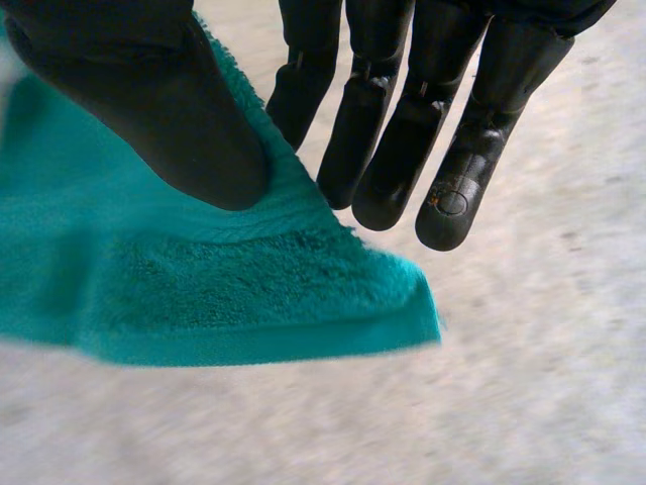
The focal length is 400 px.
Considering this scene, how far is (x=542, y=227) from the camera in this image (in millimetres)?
599

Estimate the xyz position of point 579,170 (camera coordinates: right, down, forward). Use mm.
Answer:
(406, -107, 614)

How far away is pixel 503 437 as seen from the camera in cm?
54.9

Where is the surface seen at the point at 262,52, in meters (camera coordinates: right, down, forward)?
(-0.086, -0.286, 0.606)

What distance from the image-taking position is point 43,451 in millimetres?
488

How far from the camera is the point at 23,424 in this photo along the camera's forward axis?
490mm

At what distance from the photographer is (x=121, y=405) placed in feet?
1.66

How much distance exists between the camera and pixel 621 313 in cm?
58.7

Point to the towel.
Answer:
(223,293)

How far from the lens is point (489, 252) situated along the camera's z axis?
0.59m

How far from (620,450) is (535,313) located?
0.22 metres

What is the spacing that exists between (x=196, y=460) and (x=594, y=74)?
0.83 meters

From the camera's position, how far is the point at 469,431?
54.6 centimetres

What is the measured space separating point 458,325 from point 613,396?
0.25 metres

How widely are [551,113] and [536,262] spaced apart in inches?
9.45
